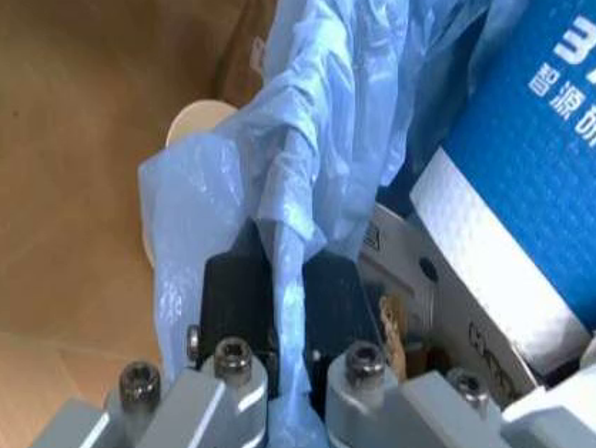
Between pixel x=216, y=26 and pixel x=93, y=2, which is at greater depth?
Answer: pixel x=216, y=26
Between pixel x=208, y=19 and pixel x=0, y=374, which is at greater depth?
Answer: pixel x=208, y=19
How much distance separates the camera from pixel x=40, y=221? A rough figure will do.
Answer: 34 in
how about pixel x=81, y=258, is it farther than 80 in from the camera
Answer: nope
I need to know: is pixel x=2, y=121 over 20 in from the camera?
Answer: yep
